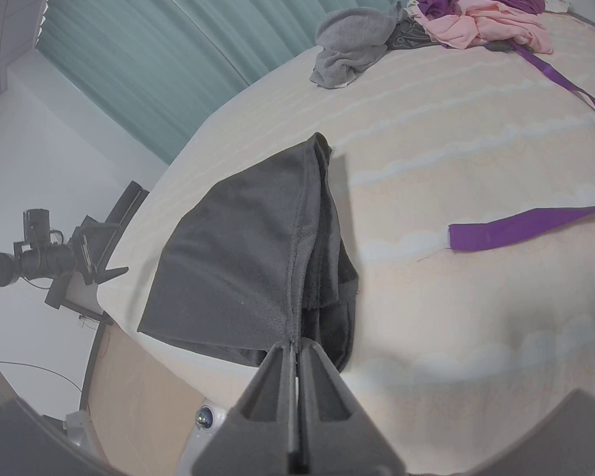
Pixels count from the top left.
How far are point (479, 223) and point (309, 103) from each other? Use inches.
14.2
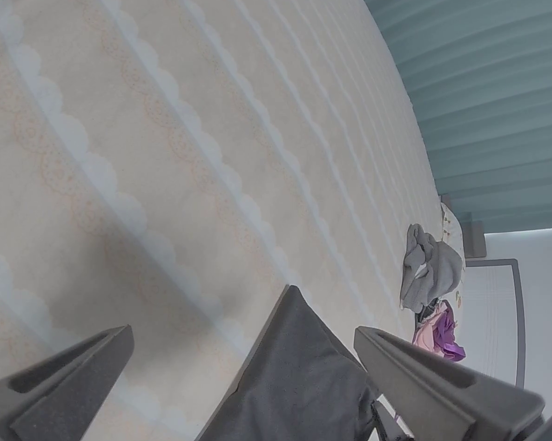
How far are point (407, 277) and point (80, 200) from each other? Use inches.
22.5
